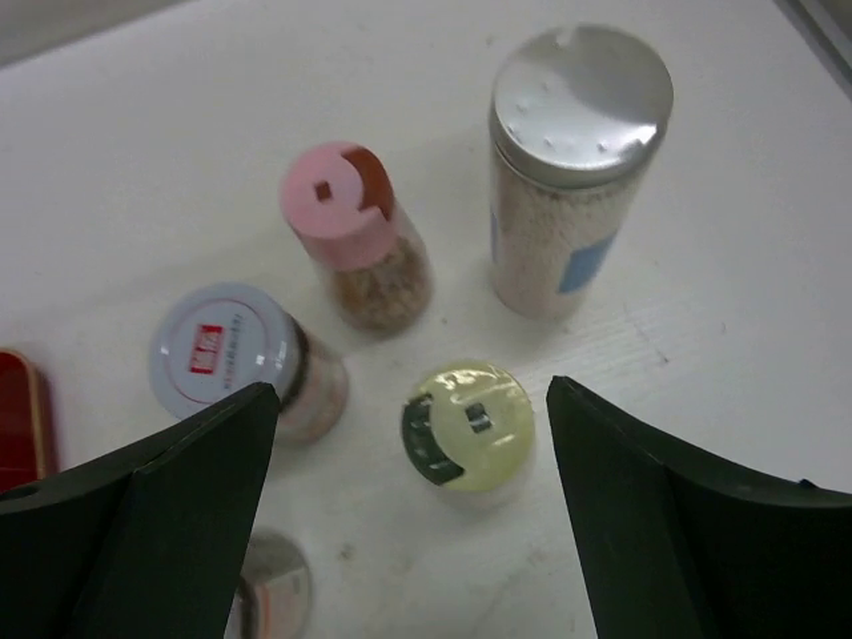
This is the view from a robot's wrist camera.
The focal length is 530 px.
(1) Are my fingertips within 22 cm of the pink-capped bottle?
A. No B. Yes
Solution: B.
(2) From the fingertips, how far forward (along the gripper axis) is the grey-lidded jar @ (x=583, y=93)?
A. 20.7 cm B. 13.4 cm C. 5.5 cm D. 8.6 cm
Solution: D.
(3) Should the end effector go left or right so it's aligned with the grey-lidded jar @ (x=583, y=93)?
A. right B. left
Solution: A.
